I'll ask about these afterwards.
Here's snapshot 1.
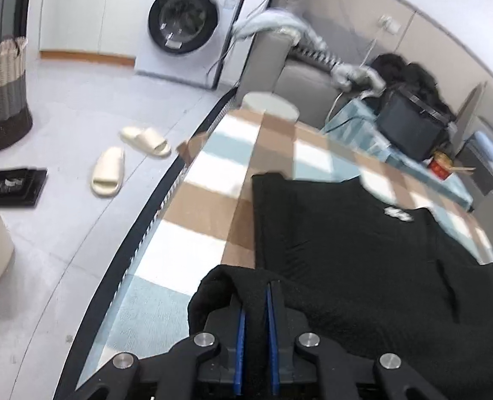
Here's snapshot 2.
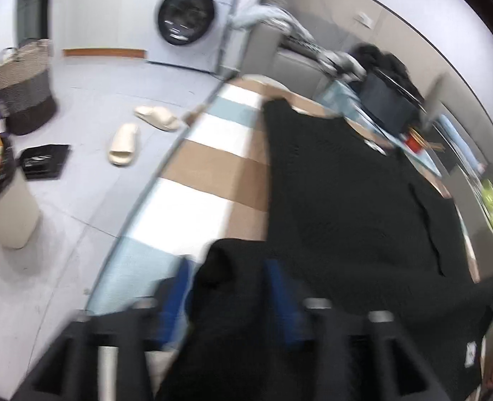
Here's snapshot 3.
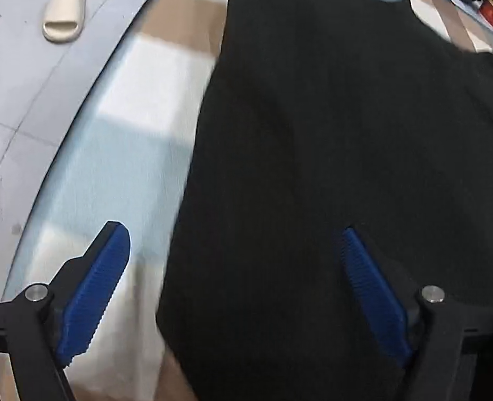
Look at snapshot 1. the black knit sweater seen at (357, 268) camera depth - 24.6 centimetres.
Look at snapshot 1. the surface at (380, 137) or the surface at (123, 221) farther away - The surface at (380, 137).
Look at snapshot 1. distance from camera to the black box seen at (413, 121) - 77.6 centimetres.
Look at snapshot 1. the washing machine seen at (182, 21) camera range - 134.8 centimetres.
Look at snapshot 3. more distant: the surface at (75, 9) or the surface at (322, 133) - The surface at (75, 9).
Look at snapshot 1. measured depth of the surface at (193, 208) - 26.2 centimetres.
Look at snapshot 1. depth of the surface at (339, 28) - 166.2 centimetres.
